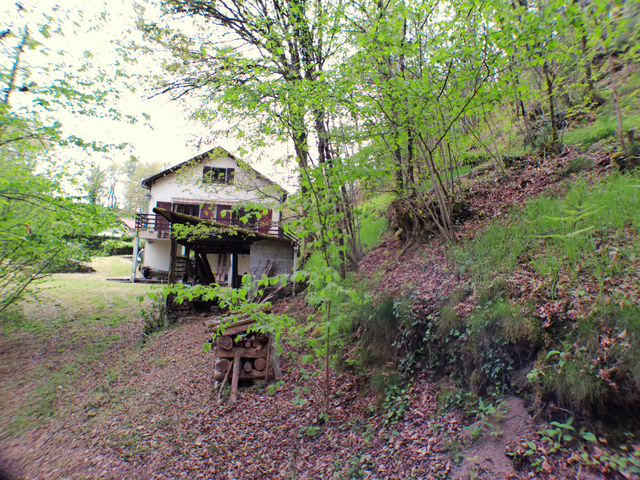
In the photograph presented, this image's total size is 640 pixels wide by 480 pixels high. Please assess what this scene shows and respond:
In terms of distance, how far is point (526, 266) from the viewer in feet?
11.1

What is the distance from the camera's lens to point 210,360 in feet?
22.6

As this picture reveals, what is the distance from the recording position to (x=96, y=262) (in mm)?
22328

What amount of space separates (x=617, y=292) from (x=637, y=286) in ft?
0.43

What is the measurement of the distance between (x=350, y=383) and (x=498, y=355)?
2.25 metres

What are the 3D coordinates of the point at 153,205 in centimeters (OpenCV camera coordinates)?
(-1053, -215, 1869)

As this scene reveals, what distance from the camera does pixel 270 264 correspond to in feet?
43.7

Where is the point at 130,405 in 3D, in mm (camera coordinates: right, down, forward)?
(-3317, 2895, 5148)

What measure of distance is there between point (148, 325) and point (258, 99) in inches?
346

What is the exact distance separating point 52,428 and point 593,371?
22.3 ft

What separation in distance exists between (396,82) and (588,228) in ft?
9.08

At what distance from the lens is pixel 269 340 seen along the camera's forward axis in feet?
18.4

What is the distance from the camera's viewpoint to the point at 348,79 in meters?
4.43

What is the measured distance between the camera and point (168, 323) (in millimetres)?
10218

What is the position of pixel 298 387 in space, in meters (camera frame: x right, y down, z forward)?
(-0.25, 1.71, 3.43)

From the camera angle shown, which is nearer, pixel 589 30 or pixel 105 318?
pixel 589 30

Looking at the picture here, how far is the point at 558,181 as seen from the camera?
15.2 feet

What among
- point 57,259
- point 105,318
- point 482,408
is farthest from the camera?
point 105,318

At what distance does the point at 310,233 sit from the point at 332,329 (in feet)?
3.88

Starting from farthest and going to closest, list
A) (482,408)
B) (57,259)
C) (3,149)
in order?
(57,259) → (3,149) → (482,408)

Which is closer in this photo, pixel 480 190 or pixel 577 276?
pixel 577 276

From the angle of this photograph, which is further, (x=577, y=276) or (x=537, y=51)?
(x=537, y=51)

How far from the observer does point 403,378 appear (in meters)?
3.73
